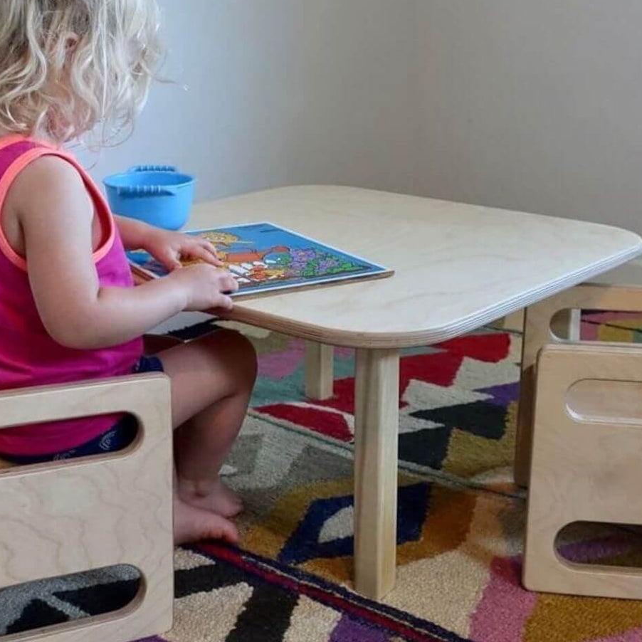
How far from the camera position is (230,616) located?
104 centimetres

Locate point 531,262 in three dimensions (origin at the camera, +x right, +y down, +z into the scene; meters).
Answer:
(0.23, -0.06, 1.13)

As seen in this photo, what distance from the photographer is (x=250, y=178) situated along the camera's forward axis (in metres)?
1.98

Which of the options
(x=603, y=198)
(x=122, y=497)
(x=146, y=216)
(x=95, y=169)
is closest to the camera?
(x=122, y=497)

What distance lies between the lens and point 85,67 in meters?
0.94

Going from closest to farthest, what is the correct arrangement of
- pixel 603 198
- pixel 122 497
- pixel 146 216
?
pixel 122 497 < pixel 146 216 < pixel 603 198

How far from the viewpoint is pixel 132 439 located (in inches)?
42.4

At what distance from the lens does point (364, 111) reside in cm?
223

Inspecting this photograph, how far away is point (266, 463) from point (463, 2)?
1264 millimetres

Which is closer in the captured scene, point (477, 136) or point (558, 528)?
point (558, 528)

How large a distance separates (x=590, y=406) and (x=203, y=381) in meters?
0.43

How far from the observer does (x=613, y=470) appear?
3.44ft

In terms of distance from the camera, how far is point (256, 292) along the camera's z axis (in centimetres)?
101

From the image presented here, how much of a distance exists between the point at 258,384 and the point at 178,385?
0.55 m

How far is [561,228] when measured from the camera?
4.22 ft

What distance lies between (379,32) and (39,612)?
1.53m

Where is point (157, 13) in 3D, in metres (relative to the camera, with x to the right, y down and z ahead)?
(-0.16, -0.30, 1.03)

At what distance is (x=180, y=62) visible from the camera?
5.84 feet

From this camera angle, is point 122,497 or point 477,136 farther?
point 477,136

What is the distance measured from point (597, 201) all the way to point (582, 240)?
95 cm

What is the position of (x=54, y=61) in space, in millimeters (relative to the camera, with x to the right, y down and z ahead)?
(-236, -230, 932)

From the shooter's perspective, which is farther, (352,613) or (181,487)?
(181,487)

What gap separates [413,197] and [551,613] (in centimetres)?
61
